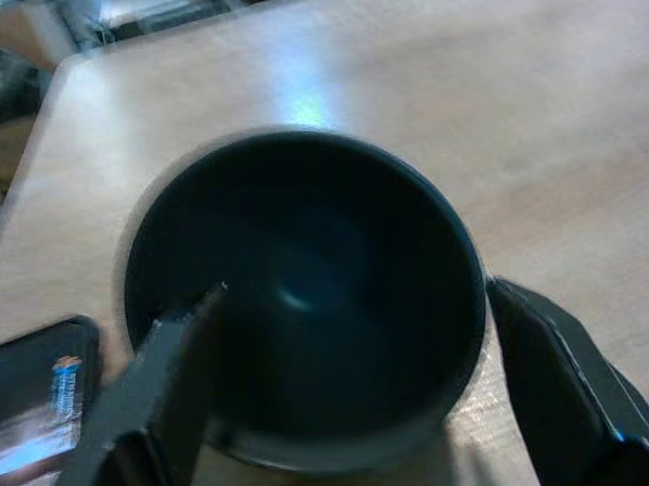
1. Going by depth from the camera, is the dark bowl located at [303, 306] the nearer one relative to the spot at [262, 45]?
yes
2. Identify the one closer to the camera: the spot at [200, 433] or the spot at [496, 238].
the spot at [200, 433]
3. Looking at this photo, what's the depth of the spot at [630, 276]?
0.163 meters
4. Depth reading at the spot at [162, 94]?
0.372 meters
